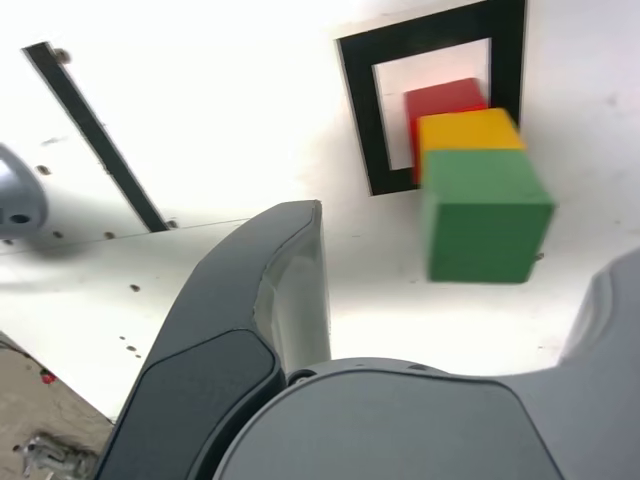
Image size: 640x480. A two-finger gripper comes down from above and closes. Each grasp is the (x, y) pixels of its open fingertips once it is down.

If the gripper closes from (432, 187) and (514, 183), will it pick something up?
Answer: No

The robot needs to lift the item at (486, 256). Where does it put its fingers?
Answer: [[398, 248], [566, 137]]

